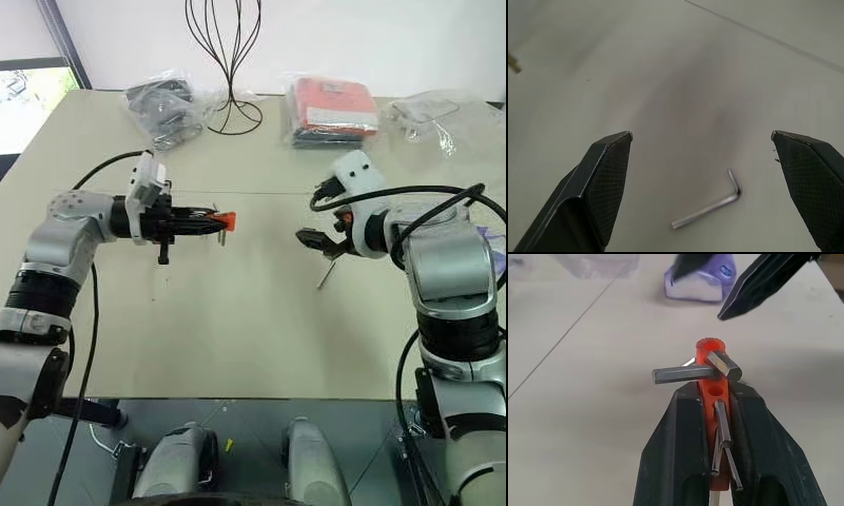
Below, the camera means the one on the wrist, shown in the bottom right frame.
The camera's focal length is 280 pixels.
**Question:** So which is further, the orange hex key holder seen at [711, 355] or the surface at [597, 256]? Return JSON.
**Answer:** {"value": "surface at [597, 256]"}

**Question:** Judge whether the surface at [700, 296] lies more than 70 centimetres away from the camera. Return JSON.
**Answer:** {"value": false}

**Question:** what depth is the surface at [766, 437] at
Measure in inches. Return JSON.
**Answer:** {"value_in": 2.6}

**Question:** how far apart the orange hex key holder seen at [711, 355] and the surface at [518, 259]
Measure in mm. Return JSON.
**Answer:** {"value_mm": 474}

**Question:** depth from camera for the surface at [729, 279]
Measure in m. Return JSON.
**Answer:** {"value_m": 0.409}

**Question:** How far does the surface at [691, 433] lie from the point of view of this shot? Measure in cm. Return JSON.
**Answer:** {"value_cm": 6.7}

